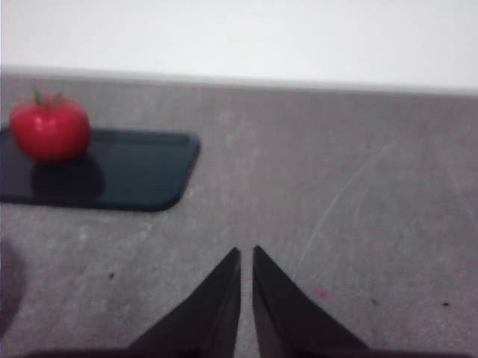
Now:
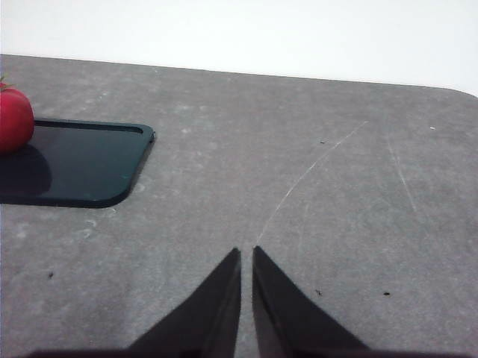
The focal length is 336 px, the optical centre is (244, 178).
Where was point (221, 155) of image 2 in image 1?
[265, 161]
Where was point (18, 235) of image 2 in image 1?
[80, 236]
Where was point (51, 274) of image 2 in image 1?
[112, 274]
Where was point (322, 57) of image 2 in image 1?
[363, 63]
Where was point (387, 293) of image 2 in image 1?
[446, 304]
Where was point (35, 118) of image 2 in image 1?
[91, 127]
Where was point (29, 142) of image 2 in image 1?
[86, 150]
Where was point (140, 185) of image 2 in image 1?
[190, 190]
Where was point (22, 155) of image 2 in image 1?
[80, 162]
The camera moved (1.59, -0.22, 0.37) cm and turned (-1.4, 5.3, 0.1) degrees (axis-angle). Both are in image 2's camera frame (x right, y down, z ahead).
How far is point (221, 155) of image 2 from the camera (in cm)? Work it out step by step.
In image 1: (265, 161)
Lens distortion: small
Without the rotation = (265, 161) rotated by (1.4, -5.3, -0.1) degrees = (234, 153)
Shift in x = 234 - 221 = 13 px
Pixels from centre = 234 - 244 = -10 px
Depth = (focal length * move right - pixels from centre * move ahead) / shift = (336 * 1.59 - (-10) * 0.37) / 13 = (534.24 - (-3.7)) / 13 = 537.94 / 13 = 41.4 cm
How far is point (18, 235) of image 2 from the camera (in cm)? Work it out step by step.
In image 1: (80, 236)
Lens distortion: small
Without the rotation = (80, 236) rotated by (1.4, -5.3, -0.1) degrees = (40, 231)
Shift in x = 40 - 18 = 22 px
Pixels from centre = 40 - 244 = -204 px
Depth = (focal length * move right - pixels from centre * move ahead) / shift = (336 * 1.59 - (-204) * 0.37) / 22 = (534.24 - (-75.48)) / 22 = 609.72 / 22 = 27.7 cm
